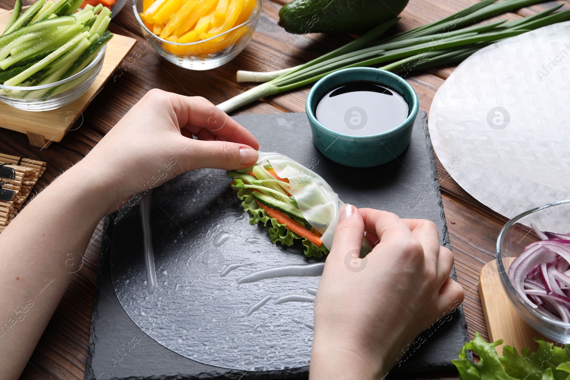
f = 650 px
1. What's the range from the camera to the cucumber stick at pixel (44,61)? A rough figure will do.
It's 0.46 metres away.
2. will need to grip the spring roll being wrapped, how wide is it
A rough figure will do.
roughly 0.05 metres
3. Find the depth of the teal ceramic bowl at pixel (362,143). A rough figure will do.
Estimated at 0.44 metres.
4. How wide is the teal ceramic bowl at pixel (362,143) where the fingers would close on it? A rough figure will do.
Somewhere near 0.07 metres.
